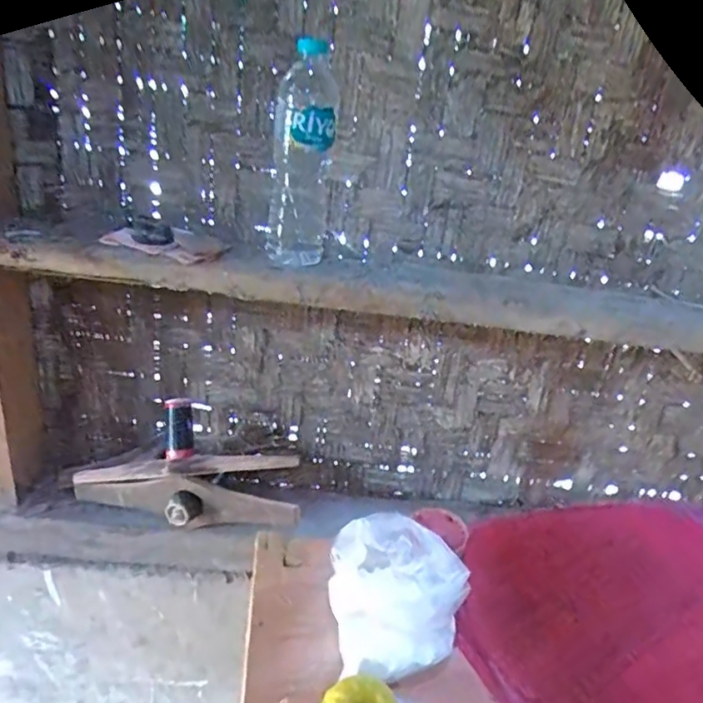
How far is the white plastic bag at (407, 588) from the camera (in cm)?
50.6
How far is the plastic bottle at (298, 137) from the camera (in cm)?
63.3
